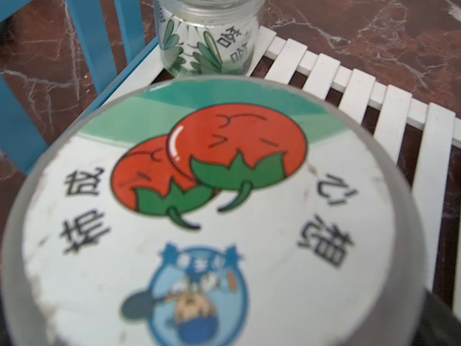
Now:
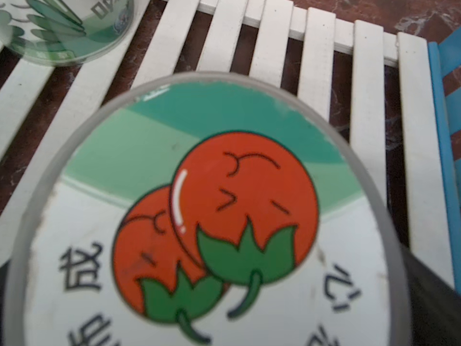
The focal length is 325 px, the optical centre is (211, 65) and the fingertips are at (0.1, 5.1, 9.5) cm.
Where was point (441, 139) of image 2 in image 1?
out of view
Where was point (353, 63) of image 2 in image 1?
[422, 137]
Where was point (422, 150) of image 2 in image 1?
out of view
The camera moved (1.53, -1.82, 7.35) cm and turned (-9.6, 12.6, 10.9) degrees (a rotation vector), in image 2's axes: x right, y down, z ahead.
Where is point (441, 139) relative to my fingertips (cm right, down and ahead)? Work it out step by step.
Same point in image 1: out of view, so can't triangulate
Depth ≈ 18.4 cm
Right of the camera ≈ 13.0 cm
Down from the camera ≈ 3.9 cm
From the fingertips = (right, down, depth) - fingertips = (13.0, 3.9, 18.4) - (0.1, 5.1, 9.5) = (12.9, -1.2, 8.9) cm
Between the fingers? no
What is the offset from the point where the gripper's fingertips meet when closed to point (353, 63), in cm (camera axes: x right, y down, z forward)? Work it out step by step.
Same point in image 1: (422, 137)
Lens distortion: small
Corrected for the turn = (422, 137) rotated by (9.6, -12.6, -10.9) degrees = (334, 47)
Parallax in x = 334 - 353 = -19 px
Pixels from centre = 334 - 211 = 123 px
Depth = (focal length × move right - pixels from centre × move ahead) / parallax = (325 × 1.53 - 123 × 7.35) / (-19) = (497.25 - 904.05) / (-19) = -406.8 / (-19) = 21.4 cm
Right of the camera = (x - centre x) × depth / focal length = (353 - 211) × 21.4 / 325 = 9.4 cm
Down from the camera = (y - centre y) × depth / focal length = (63 - 65) × 21.4 / 325 = -0.1 cm
From the fingertips = (right, down, depth) - fingertips = (9.4, -0.1, 21.4) - (0.1, 5.1, 9.5) = (9.3, -5.2, 11.9) cm
Between the fingers? no
